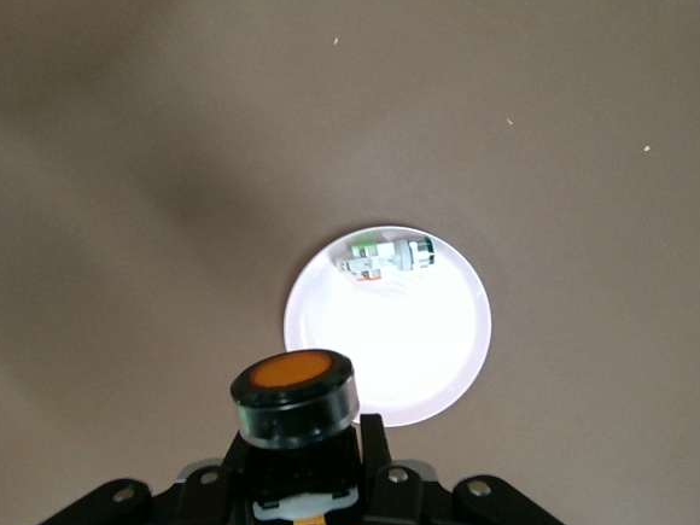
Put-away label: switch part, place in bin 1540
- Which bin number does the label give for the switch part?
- Bin 1540
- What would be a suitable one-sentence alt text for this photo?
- A black gripper holds a round part with an orange top near a white plate on a plain brownish surface.
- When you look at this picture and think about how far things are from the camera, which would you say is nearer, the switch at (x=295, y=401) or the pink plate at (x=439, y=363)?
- The switch
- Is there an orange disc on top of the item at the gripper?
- Yes, there is
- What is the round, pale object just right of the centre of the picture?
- A plate
